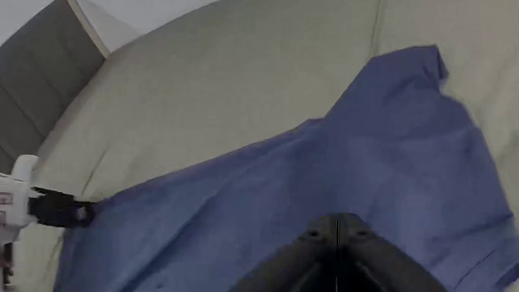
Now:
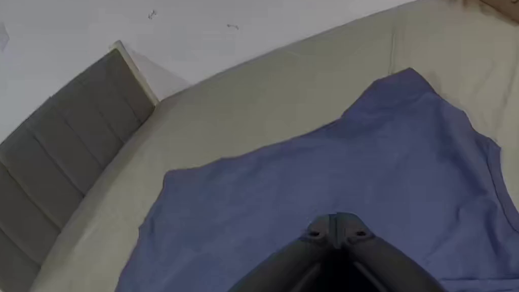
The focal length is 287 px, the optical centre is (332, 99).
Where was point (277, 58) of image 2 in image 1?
[236, 3]
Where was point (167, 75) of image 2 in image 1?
[118, 23]
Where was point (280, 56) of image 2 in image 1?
[240, 1]
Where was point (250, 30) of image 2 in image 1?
out of view
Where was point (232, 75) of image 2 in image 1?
[185, 23]
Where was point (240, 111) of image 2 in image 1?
[180, 72]
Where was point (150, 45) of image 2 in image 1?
out of view
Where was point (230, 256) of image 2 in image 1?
out of view
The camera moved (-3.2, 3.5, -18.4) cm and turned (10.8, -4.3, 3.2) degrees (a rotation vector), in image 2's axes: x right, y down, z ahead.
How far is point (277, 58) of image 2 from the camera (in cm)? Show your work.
In image 1: (236, 3)
Lens distortion: too large to triangulate
Estimated depth ≈ 106.0 cm
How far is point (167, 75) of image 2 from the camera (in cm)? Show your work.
In image 1: (118, 23)
Lens distortion: too large to triangulate
Estimated depth ≈ 126.0 cm
